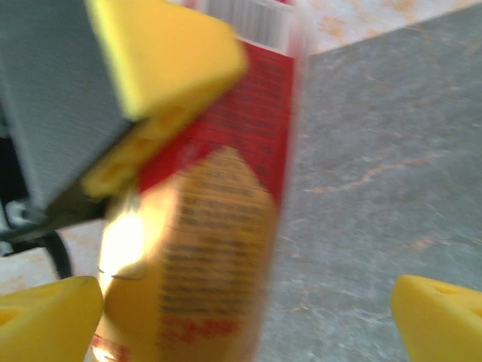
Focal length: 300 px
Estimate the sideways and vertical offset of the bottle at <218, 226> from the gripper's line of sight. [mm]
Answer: 8 mm left; 19 mm up
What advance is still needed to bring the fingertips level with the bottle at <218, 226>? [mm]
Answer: 7 mm
